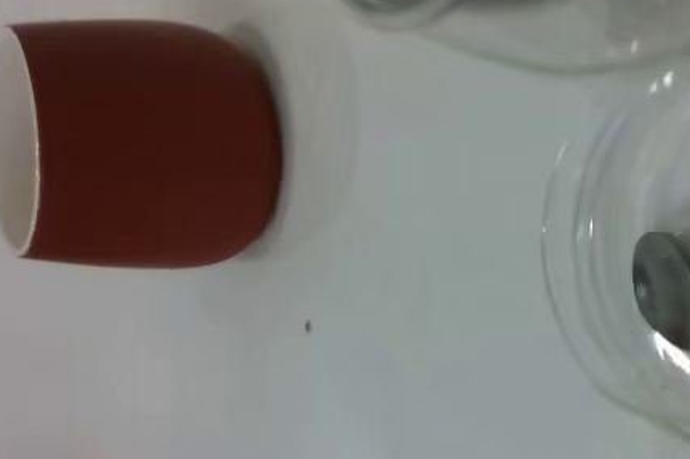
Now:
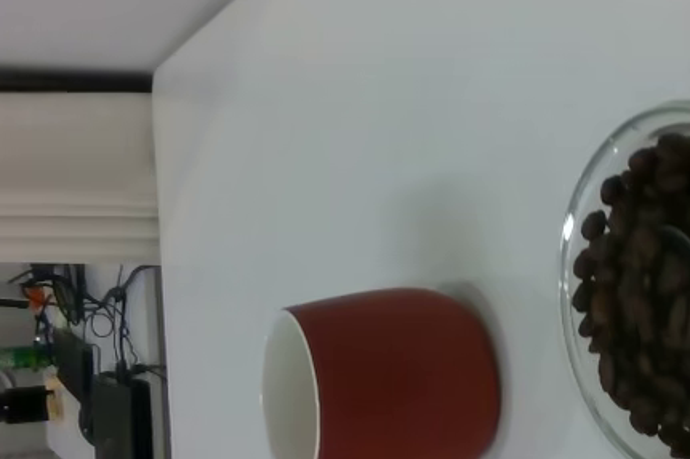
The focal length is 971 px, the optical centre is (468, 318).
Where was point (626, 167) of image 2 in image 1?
out of view
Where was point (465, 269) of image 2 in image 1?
[240, 13]
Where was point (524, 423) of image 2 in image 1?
[307, 181]
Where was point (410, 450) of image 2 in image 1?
[165, 207]
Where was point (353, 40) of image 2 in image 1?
out of view
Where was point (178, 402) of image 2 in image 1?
out of view
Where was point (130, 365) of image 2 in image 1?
out of view
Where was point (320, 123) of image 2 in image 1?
out of view
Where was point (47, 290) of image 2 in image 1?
out of view
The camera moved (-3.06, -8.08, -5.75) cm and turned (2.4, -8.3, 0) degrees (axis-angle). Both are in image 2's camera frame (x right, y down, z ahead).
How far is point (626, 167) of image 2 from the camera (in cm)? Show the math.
Match in image 1: out of view, so can't triangulate
Depth ~ 23.5 cm
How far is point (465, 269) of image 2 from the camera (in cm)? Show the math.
Match in image 1: (240, 13)
Lens distortion: small
With the camera's turn undone = (240, 13) rotated by (-2.4, 8.3, 0) degrees = (386, 64)
Disparity in y = 64 - 269 = -205 px
Pixels from centre = 64 - 318 = -254 px
Depth = (focal length * move down - pixels from centre * move ahead) / disparity = (971 * (-8.08) - (-254) * (-5.75)) / (-205) = (-7845.68 - 1460.5) / (-205) = -9306.18 / (-205) = 45.4 cm
